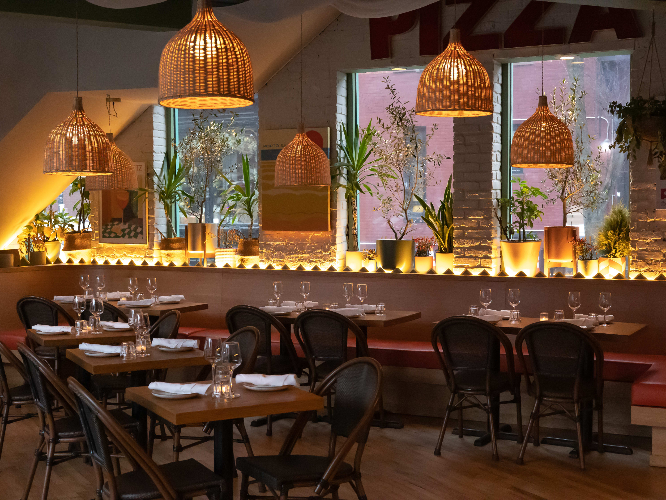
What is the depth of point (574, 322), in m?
5.07
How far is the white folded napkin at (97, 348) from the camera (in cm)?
409.8
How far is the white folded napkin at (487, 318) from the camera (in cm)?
524.2
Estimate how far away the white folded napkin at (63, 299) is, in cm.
661.9
